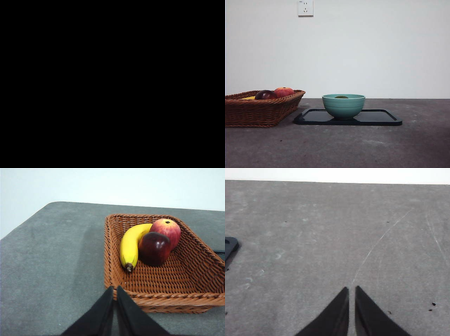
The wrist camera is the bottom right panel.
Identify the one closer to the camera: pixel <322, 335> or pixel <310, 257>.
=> pixel <322, 335>
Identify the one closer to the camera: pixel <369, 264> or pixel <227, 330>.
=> pixel <227, 330>
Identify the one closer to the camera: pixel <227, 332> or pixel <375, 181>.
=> pixel <227, 332>
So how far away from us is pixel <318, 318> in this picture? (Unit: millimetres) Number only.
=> 87
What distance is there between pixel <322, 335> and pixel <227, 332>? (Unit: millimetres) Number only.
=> 208
